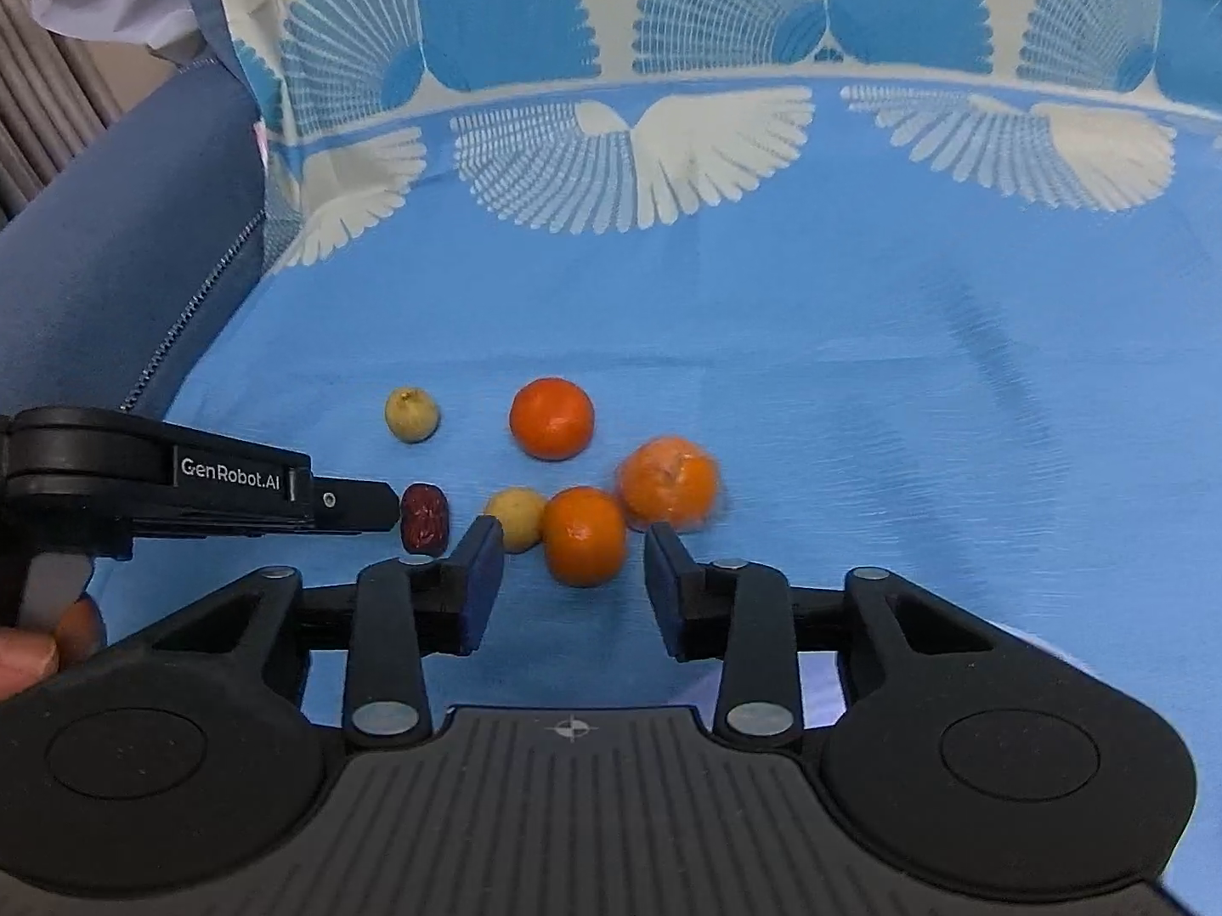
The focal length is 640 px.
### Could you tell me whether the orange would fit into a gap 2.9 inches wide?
Yep.

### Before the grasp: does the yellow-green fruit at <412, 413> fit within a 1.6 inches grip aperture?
Yep.

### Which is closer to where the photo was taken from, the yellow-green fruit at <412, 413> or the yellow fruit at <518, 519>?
Of the yellow-green fruit at <412, 413> and the yellow fruit at <518, 519>, the one in front from the camera's view is the yellow fruit.

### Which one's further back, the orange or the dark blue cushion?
For the orange versus the dark blue cushion, the deeper object is the dark blue cushion.

